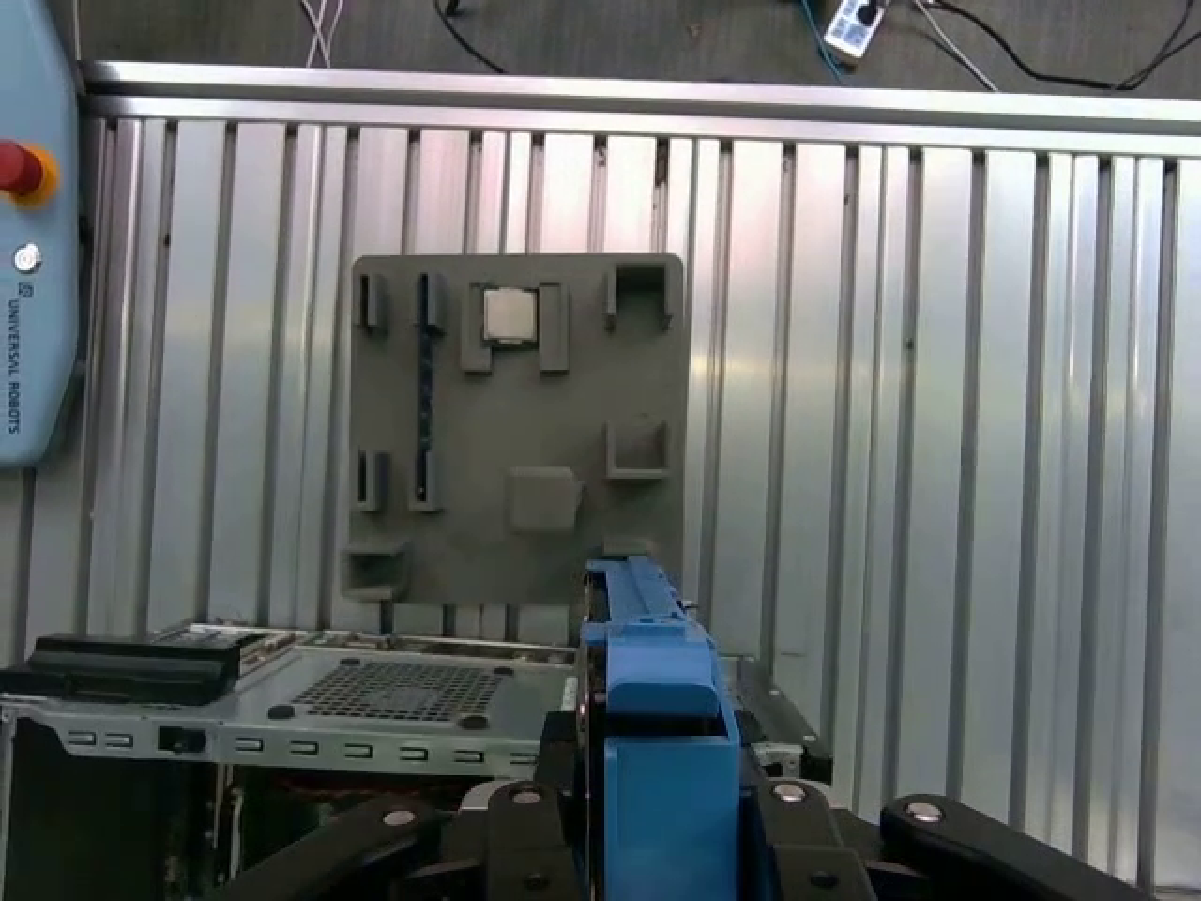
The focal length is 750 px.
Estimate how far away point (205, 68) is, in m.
0.48
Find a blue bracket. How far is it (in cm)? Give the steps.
Position in the image: (668, 768)
Opposite edges: (607, 735), (736, 724)
Apparent span = √((736 − 607)² + (735 − 724)²) = 129 px
Actual span ≈ 2.2 cm
Distance from the camera = focal length × actual span / apparent span = 750 × 2.2 / 129 = 12.8 cm
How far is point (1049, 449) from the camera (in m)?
0.46
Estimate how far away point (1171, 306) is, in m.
0.46
